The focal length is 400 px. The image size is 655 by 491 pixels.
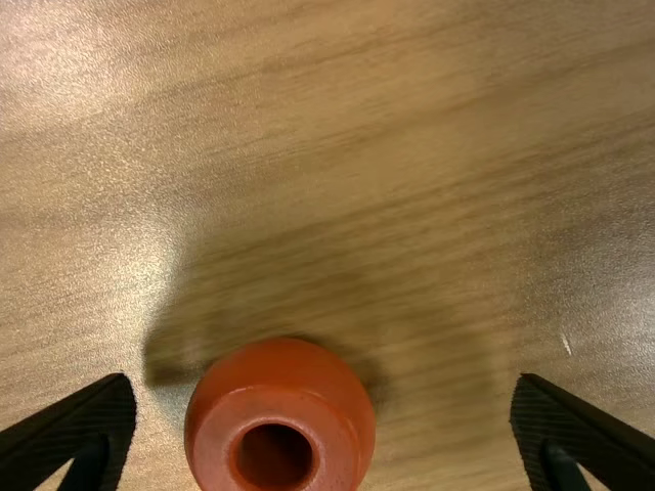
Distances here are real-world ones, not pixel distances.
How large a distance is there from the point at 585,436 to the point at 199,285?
8.3cm

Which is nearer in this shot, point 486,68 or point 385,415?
point 486,68

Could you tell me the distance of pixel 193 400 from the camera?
89mm

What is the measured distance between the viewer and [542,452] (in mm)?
71

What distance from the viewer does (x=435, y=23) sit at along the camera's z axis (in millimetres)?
83

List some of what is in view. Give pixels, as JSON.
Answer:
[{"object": "orange ring", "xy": [281, 385]}]

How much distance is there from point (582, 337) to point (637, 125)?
0.051m

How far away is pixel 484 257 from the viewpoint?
0.095 meters

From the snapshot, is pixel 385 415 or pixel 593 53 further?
pixel 385 415

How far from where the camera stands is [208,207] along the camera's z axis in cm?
9.3

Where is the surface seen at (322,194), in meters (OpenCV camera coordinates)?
(0.000, -0.012, 0.092)

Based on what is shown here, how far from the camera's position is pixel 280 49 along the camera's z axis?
0.085 m

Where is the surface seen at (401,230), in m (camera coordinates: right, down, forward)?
(0.019, -0.004, 0.093)

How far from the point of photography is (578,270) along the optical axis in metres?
0.095

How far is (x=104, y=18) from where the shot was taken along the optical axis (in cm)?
8.4

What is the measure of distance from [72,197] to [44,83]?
2.6 centimetres
